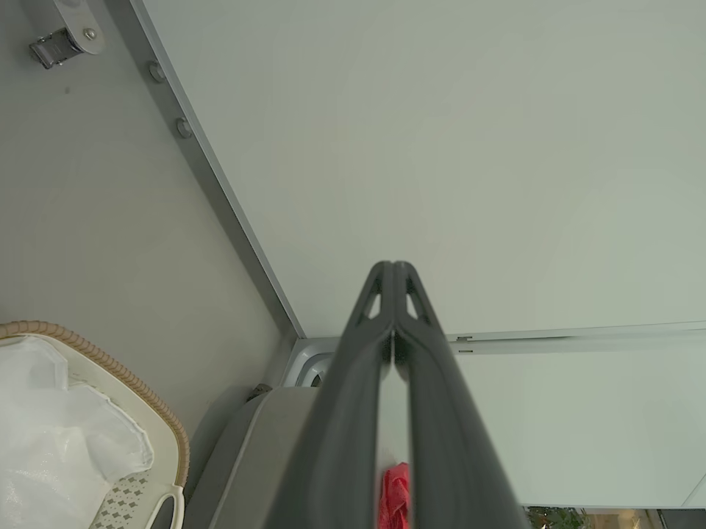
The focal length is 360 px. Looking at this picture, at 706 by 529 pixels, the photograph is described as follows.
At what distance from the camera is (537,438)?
0.975 metres

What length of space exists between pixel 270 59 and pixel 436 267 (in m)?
0.474

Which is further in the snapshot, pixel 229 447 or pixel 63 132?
pixel 229 447

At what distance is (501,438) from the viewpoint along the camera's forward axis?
1.002 m

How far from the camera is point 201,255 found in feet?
2.485

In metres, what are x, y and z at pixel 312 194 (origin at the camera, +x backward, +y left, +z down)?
(-0.701, 0.075, -0.134)

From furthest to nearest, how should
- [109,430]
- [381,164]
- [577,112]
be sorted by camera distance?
[381,164]
[577,112]
[109,430]

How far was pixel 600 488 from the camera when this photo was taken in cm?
106.2

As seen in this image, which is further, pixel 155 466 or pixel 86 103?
pixel 86 103

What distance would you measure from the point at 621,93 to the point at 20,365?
0.798m

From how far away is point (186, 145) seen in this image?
0.764m

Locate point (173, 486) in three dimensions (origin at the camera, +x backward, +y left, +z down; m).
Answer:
(-0.459, 0.233, 0.289)

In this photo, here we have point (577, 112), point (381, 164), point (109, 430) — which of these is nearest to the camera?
point (109, 430)

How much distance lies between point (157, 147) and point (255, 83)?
23.2 cm

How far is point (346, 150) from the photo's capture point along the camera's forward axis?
64.3 cm

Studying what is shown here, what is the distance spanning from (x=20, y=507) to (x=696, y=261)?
104.5 centimetres

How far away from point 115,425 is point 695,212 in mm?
917

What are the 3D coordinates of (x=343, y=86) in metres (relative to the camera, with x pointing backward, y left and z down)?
(-0.587, 0.014, -0.287)

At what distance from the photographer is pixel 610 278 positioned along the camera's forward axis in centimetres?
65.5

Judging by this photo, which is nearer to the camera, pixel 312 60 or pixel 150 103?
pixel 312 60

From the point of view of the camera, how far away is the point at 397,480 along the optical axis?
2.001ft

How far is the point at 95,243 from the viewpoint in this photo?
554mm

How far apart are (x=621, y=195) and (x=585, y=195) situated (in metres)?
0.059
